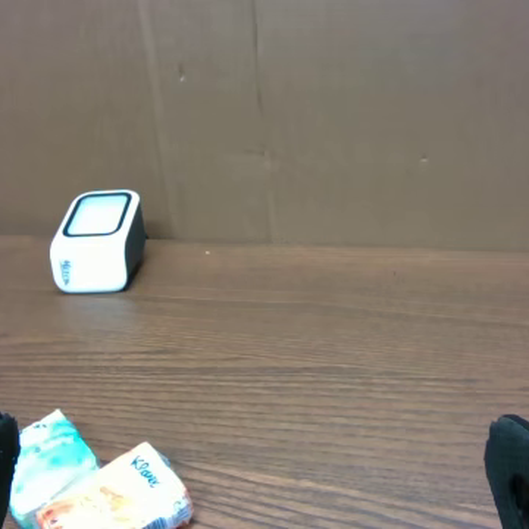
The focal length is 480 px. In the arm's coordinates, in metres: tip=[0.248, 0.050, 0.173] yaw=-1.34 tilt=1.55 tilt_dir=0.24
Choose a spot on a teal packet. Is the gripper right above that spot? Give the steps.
Teal packet: pixel (56, 462)
Spot straight below the gripper: below the picture
Error right in the picture ≈ -0.137 m
Error up in the picture ≈ 0.136 m
Picture right, in the arm's axes = (cos(yaw), sin(yaw)) = (cos(-1.34), sin(-1.34)) = (0.229, -0.973)
Picture up, in the arm's axes = (-sin(yaw), cos(yaw)) = (0.973, 0.229)
Move = error right · picture right + error up · picture up = -0.137 · (0.229, -0.973) + 0.136 · (0.973, 0.229) = (0.101, 0.164) m
New position = tip + move = (0.248, 0.050) + (0.101, 0.164) = (0.349, 0.214) m
Distance to move = √(0.101² + 0.164²) = 0.193 m
Lined up (within 0.02 m)? 0.193 ≥ 0.02, so no
